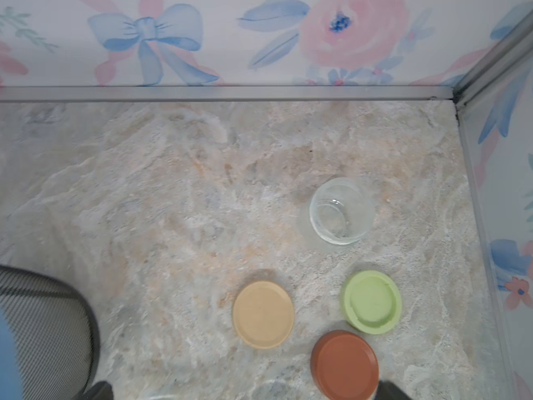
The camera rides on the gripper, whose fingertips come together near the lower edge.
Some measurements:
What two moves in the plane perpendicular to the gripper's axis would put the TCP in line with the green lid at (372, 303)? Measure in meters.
right by 0.17, down by 0.15
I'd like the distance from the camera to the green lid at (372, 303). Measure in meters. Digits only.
0.38
